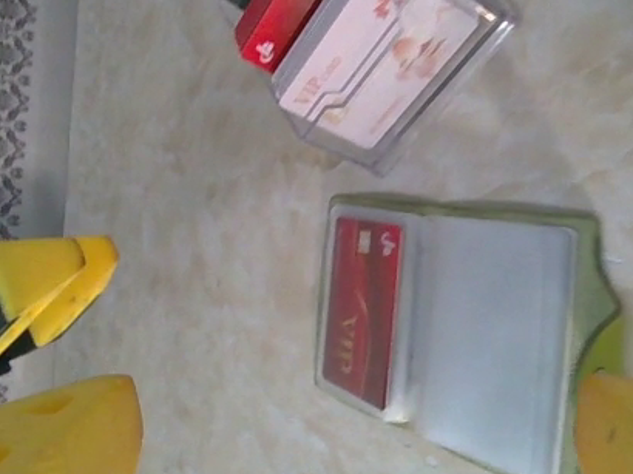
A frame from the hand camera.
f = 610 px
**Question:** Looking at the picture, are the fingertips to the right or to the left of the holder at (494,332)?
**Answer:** Left.

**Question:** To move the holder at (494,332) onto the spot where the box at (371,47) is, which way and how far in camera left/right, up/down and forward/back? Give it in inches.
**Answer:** Left: 1.9 inches, up: 4.7 inches, forward: 0.9 inches.

